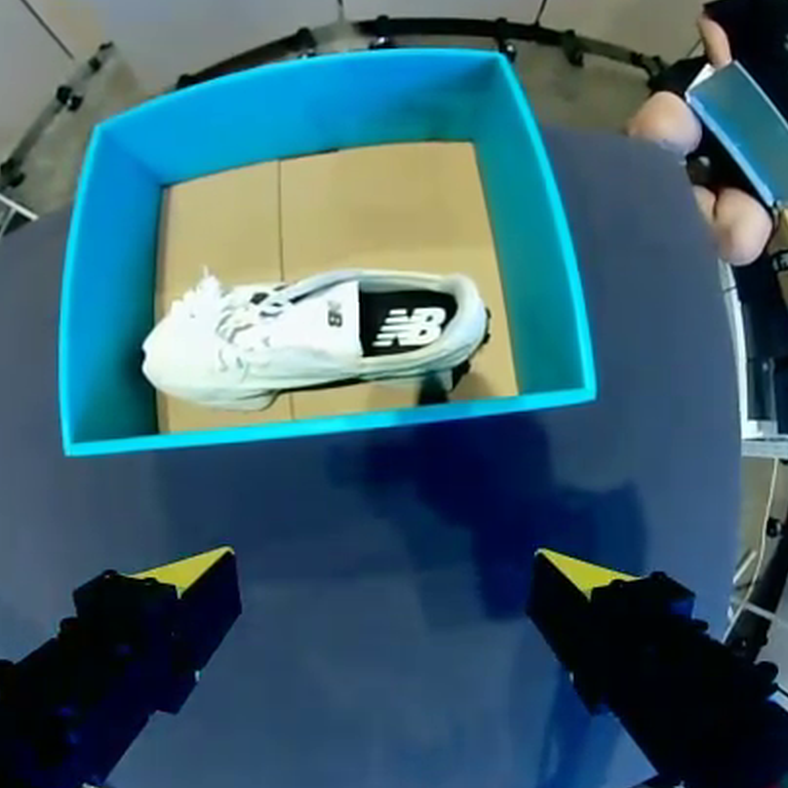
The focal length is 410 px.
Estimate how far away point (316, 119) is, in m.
0.32
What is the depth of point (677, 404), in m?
0.38
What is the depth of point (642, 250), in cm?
38.0
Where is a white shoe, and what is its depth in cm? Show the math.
Pixel: (318, 334)
Edge pixels: (314, 276), (317, 387)
Apparent size = √((317 − 314)² + (387 − 276)²) = 111 px
True size ≈ 7.9 cm
Depth = focal length × true size / apparent size = 410 × 7.9 / 111 = 29.2 cm
